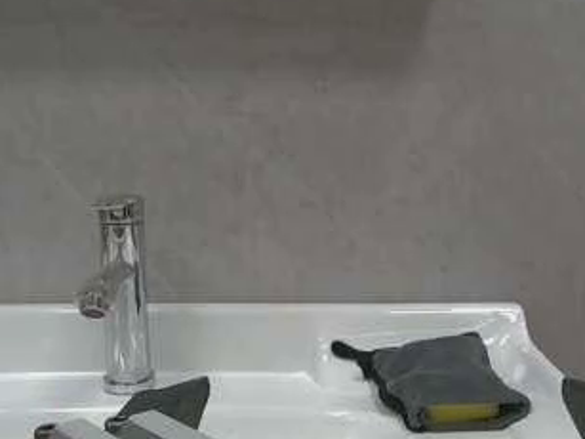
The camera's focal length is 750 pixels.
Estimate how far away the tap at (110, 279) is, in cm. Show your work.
Real size ≈ 18.9 cm
Edges: (106, 200), (117, 392)
Size in the image = √((117 − 106)² + (392 − 200)²) = 192 px
Depth = focal length × real size ÷ size in the image = 750 × 18.9 ÷ 192 = 73.8 cm
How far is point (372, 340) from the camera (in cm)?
77.4
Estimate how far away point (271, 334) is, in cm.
78.1
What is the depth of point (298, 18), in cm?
77.5
